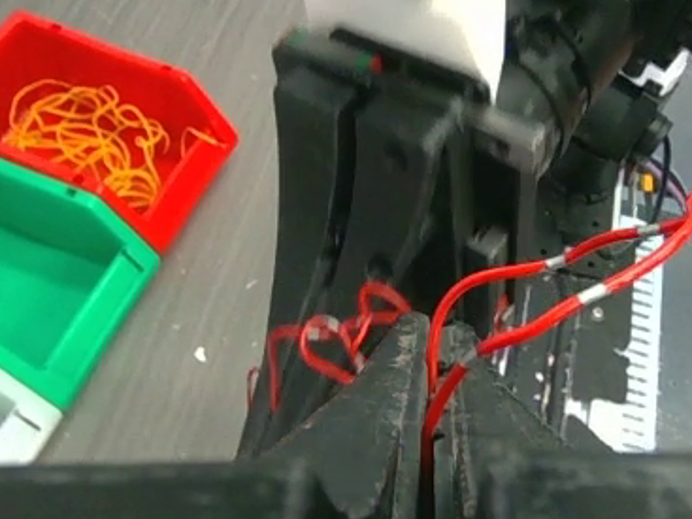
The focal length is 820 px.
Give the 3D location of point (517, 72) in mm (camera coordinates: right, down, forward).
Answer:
(51, -56, 238)

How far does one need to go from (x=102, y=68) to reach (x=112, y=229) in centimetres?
14.3

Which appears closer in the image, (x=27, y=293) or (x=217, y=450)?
(x=217, y=450)

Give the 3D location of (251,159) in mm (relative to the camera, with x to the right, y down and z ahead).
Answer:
(-74, -81, 671)

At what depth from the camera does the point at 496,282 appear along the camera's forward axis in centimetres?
23.5

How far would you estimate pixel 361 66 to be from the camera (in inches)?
8.11

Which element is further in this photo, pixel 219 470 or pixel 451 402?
pixel 451 402

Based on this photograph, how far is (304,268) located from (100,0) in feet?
1.972

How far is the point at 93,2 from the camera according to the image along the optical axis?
74.0 centimetres

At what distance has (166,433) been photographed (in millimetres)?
556

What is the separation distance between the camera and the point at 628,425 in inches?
22.82

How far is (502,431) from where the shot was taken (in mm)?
89

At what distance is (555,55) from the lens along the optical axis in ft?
0.807

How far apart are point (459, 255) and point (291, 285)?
4.7 cm

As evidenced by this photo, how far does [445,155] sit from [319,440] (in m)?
0.121

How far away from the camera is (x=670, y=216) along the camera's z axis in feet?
2.238

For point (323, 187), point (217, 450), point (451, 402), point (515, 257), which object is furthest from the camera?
point (217, 450)

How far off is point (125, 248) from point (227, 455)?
6.03 inches

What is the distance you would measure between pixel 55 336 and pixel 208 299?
0.103 meters

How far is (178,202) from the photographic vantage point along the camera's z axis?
23.70 inches

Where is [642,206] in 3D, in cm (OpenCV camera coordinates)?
(25.8, -4.6, 68.3)

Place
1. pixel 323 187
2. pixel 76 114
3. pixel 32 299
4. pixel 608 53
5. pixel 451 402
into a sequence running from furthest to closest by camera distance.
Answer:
pixel 76 114, pixel 32 299, pixel 608 53, pixel 323 187, pixel 451 402

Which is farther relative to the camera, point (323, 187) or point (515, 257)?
point (515, 257)
